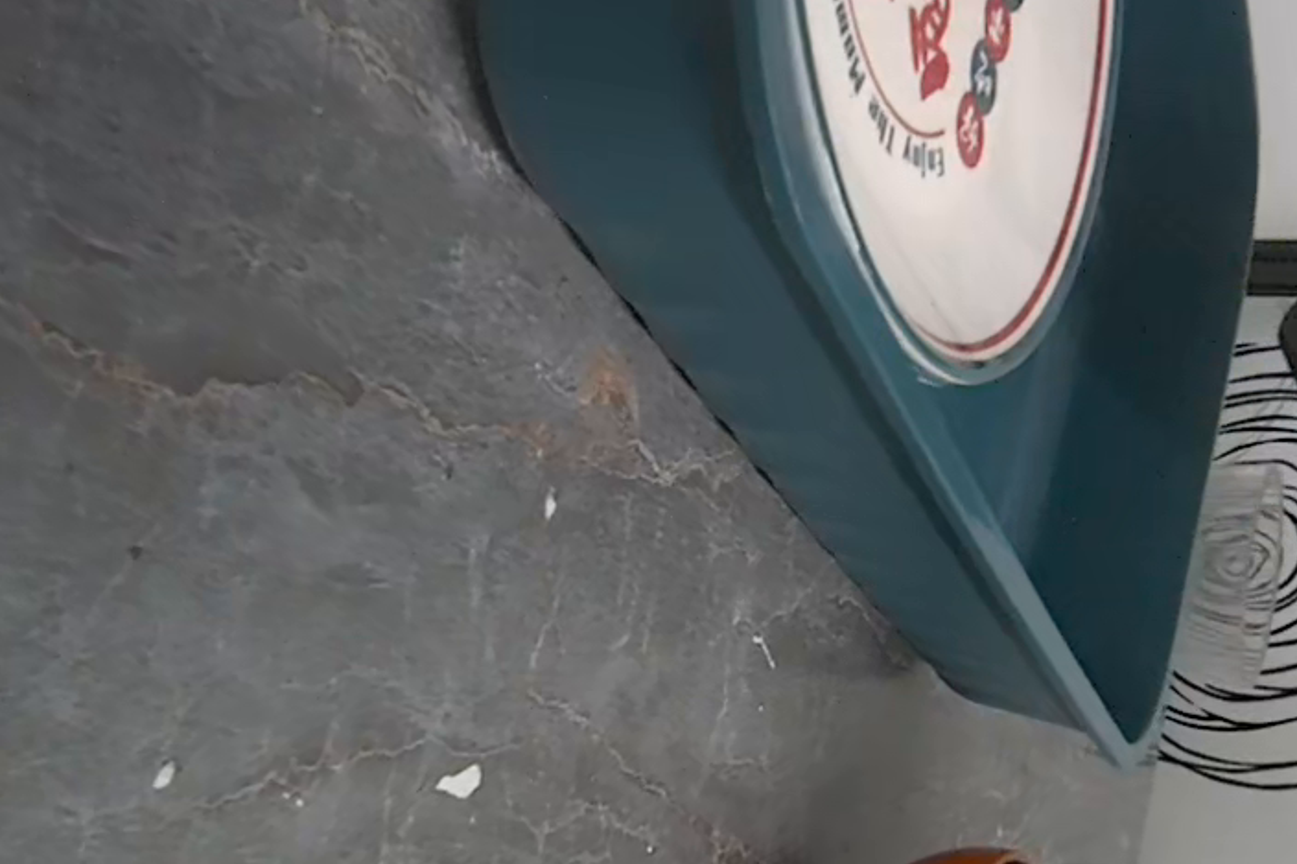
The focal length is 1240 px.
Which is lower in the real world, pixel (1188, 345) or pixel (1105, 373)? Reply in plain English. Of pixel (1188, 345) and pixel (1105, 373), pixel (1105, 373) is lower.
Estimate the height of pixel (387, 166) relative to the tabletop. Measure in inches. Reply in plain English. Relative to the tabletop, the height of pixel (387, 166) is 0.0 inches.
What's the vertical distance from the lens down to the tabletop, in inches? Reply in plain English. The camera is 6.3 inches above the tabletop.
